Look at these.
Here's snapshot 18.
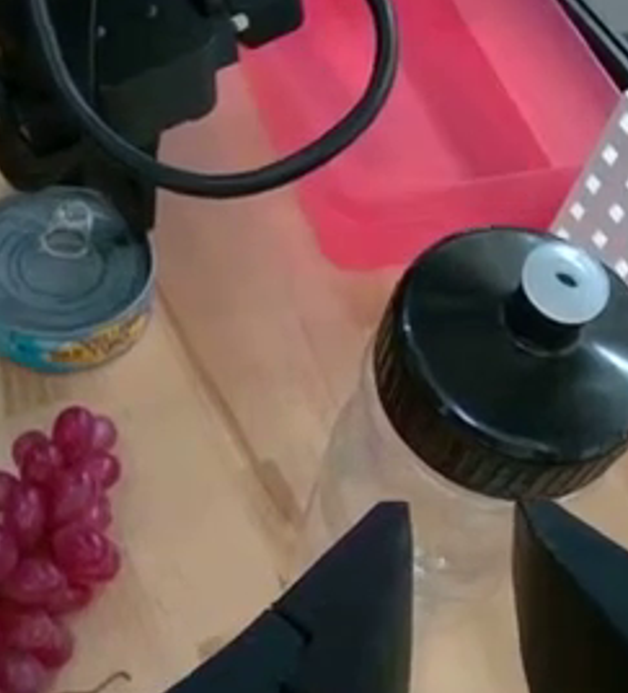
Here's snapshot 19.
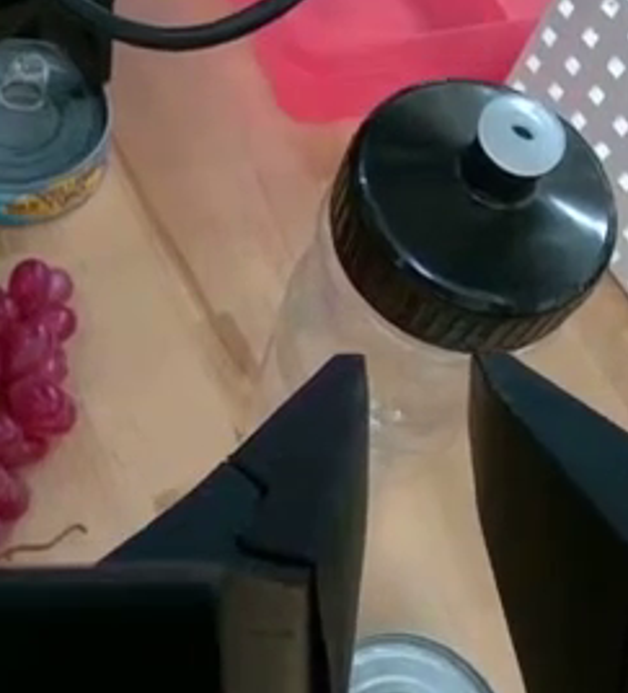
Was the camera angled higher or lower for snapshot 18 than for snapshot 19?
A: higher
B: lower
A
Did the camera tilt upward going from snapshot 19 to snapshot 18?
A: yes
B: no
A
